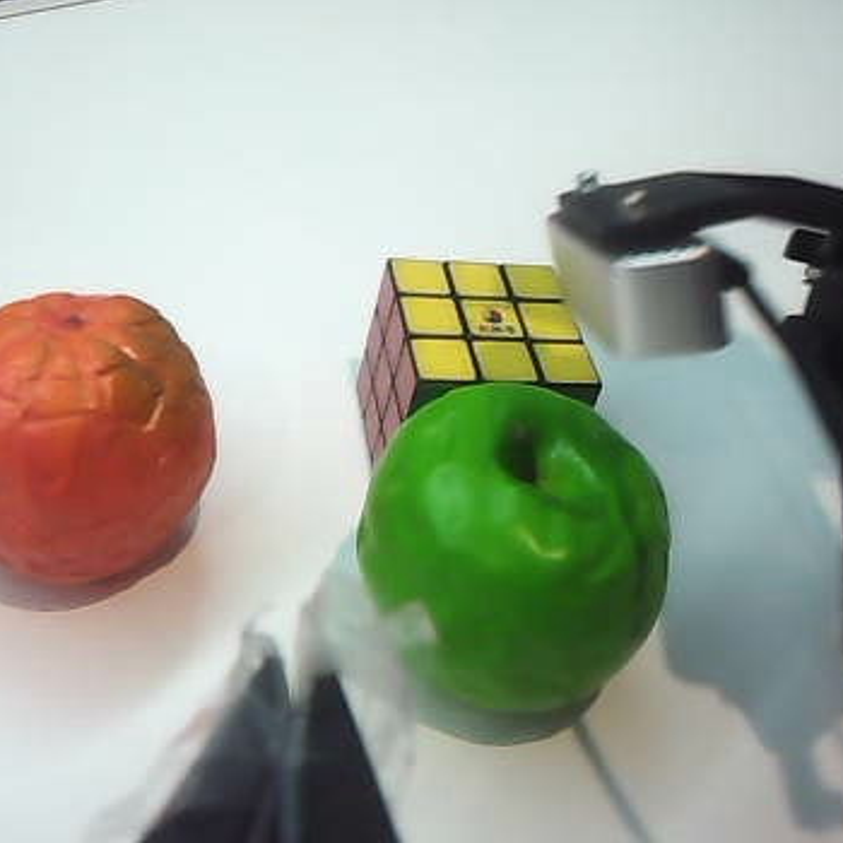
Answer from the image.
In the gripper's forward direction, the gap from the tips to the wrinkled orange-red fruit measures 14.3 centimetres.
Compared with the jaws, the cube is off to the right.
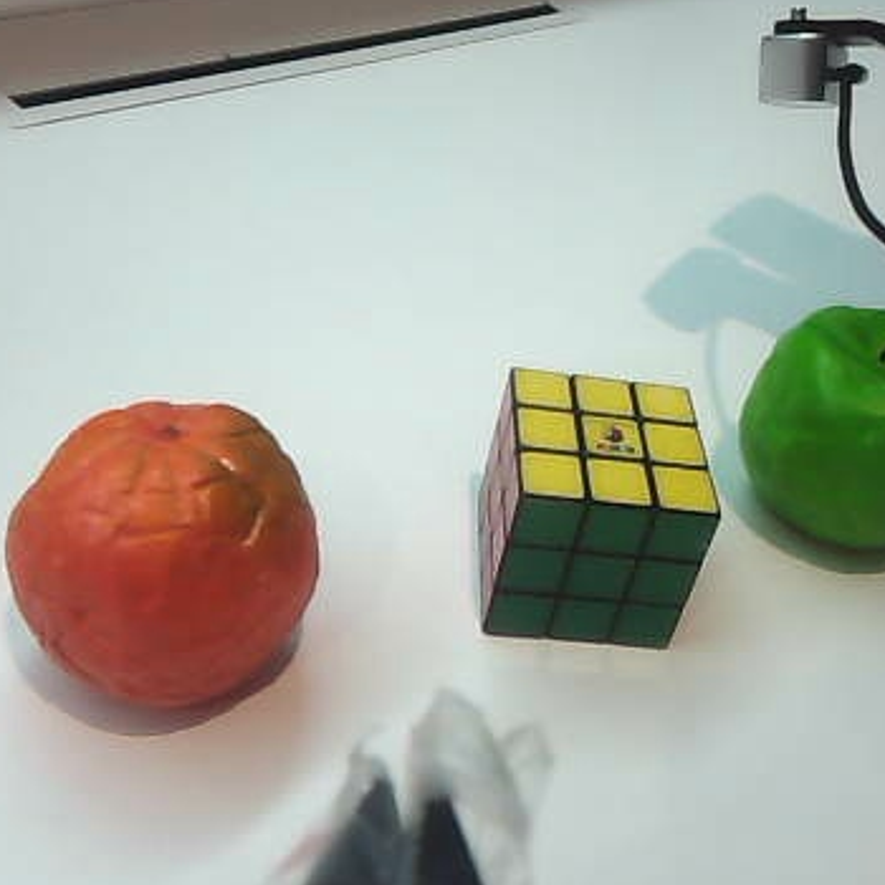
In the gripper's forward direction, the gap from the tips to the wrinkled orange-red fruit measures 14.3 centimetres.
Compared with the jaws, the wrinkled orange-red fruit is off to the left.
